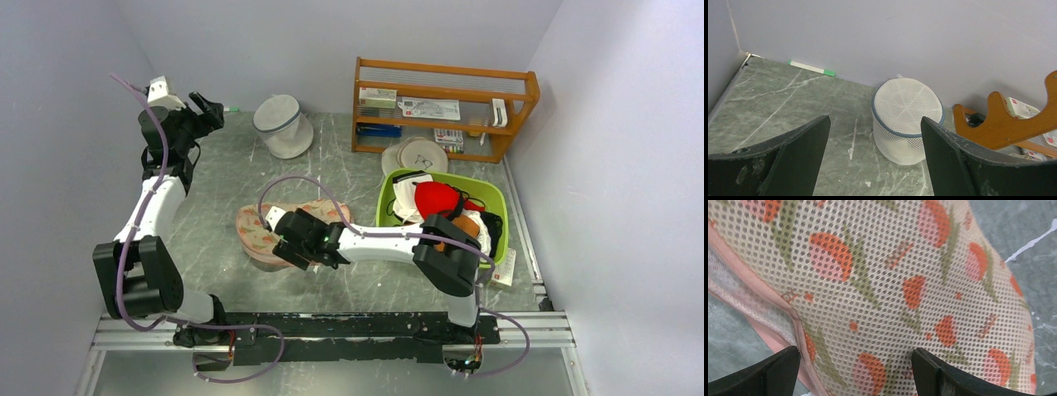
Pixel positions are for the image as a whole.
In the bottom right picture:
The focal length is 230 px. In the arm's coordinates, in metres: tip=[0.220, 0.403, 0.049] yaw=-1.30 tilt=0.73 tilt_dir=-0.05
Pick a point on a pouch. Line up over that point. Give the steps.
Pouch: at (889, 288)
Spot straight below the gripper: (855, 351)
Error right in the image ≈ 0.018 m
Error up in the image ≈ 0.042 m
Image right, in the arm's axes = (cos(yaw), sin(yaw)) = (cos(-1.30), sin(-1.30)) = (0.267, -0.964)
Image up, in the arm's axes = (-sin(yaw), cos(yaw)) = (0.964, 0.267)
Move = error right × image right + error up × image up = 0.018 × (0.267, -0.964) + 0.042 × (0.964, 0.267) = (0.045, -0.006) m
New position = tip + move = (0.220, 0.403) + (0.045, -0.006) = (0.265, 0.397) m
Length of the move = √(0.045² + (-0.006)²) = 0.045 m
Lined up to begin with (within 0.02 m)? 0.045 ≥ 0.02, so no
